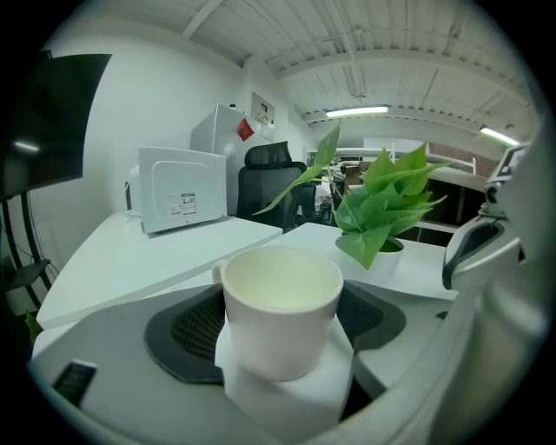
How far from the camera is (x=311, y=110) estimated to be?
2.519 metres

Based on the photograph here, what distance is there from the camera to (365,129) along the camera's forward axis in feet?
8.186

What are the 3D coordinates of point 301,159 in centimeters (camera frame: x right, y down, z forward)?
(53.5, -147.1, 292.6)

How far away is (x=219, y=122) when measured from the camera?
72.4cm

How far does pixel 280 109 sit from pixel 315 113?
60.77 inches

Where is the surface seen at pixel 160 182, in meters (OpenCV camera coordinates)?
(-0.325, -0.104, 0.275)

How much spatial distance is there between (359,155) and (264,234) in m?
3.286

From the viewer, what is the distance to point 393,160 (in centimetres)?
187.1

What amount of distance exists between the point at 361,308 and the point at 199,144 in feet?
4.127

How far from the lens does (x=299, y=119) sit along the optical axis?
2.573m

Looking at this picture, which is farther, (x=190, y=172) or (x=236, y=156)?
(x=236, y=156)

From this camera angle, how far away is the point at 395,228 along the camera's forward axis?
5.19 inches

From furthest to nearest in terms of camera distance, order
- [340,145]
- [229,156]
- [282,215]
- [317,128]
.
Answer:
[340,145] → [317,128] → [229,156] → [282,215]

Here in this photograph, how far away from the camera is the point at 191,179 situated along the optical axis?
35.2cm

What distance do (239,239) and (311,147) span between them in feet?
12.441

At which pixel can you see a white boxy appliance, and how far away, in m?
(182,201), 0.340 m

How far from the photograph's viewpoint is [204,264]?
0.214m

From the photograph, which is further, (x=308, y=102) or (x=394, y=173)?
(x=308, y=102)

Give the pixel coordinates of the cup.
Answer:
(281,304)
